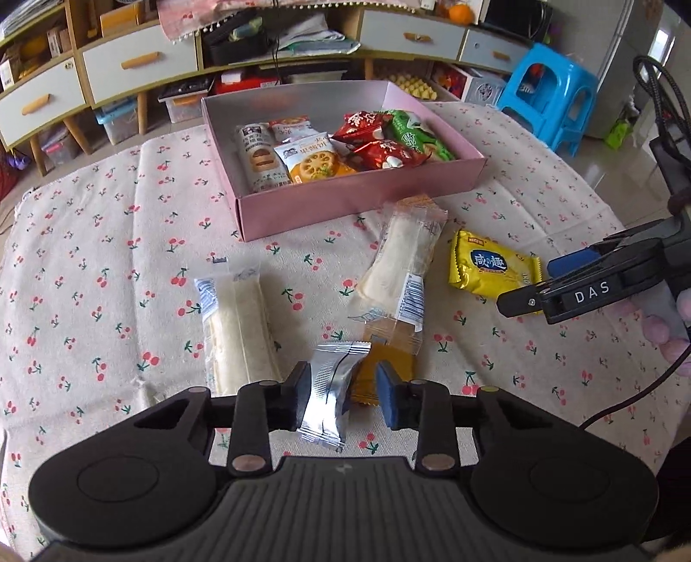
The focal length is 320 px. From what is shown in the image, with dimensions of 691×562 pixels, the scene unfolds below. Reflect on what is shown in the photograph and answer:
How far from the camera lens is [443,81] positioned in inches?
49.58

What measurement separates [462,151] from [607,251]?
0.616ft

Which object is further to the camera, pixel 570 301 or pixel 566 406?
pixel 566 406

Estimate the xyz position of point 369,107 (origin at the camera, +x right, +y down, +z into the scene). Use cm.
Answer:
(3.6, -25.7, 39.1)

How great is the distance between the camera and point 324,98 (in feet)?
1.164

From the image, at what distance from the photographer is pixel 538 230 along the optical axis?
30.3 cm

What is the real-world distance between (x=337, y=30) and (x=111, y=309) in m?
1.246

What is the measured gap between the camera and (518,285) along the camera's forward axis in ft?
0.753

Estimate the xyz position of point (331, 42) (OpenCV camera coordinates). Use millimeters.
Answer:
(-39, -835, 829)

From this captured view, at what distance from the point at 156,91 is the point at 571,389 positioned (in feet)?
4.113

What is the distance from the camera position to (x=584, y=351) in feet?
0.737

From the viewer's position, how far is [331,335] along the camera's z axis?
0.683 feet

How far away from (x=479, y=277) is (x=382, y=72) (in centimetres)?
136.5

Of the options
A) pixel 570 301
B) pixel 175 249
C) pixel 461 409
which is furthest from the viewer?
pixel 175 249

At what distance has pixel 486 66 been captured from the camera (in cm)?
108.9

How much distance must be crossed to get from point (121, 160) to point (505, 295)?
418 mm

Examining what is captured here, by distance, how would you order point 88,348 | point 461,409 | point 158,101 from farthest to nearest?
point 158,101
point 88,348
point 461,409

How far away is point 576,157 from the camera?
1.206 meters

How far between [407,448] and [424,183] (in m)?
0.221

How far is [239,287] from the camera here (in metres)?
0.198

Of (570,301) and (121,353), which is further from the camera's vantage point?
(121,353)

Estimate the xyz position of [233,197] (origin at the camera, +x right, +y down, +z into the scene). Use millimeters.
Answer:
(-76, -67, 207)
